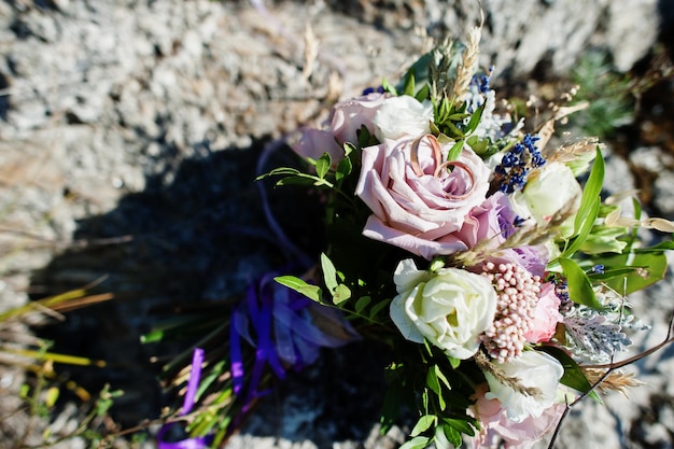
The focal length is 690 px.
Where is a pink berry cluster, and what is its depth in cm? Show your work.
Location: (510, 309)
Opposite edges: (503, 362), (515, 265)
Span in pixels = √((515 − 503)² + (362 − 265)²) = 98 px
True span ≈ 4.8 cm
Distance = focal length × true span / span in pixels = 690 × 4.8 / 98 = 33.8 cm
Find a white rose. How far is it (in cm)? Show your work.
Location: (443, 307)
Opposite edges: (397, 291), (490, 324)
Span in pixels = √((490 − 397)² + (324 − 291)²) = 99 px
True span ≈ 4.7 cm
Distance = focal length × true span / span in pixels = 690 × 4.7 / 99 = 32.8 cm
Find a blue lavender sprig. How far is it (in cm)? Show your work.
Location: (517, 165)
Opposite edges: (499, 190), (538, 138)
Span in pixels = √((538 − 499)² + (190 − 138)²) = 65 px
True span ≈ 3.4 cm
Distance = focal length × true span / span in pixels = 690 × 3.4 / 65 = 36.1 cm
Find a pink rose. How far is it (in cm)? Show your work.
Location: (420, 194)
Opposite edges: (356, 185), (483, 200)
Span in pixels = √((483 − 356)² + (200 − 185)²) = 128 px
True span ≈ 6.3 cm
Distance = focal length × true span / span in pixels = 690 × 6.3 / 128 = 34.0 cm
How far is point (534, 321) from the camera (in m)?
0.341
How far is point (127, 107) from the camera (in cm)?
49.9
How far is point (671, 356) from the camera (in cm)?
50.5
